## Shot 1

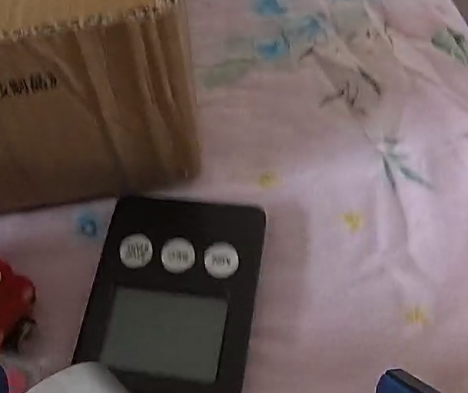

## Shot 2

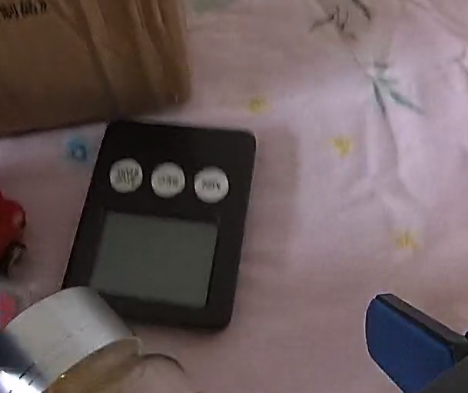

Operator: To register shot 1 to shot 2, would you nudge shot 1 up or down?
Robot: up
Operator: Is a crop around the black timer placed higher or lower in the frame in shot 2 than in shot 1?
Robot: higher
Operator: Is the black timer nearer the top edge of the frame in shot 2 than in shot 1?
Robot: yes
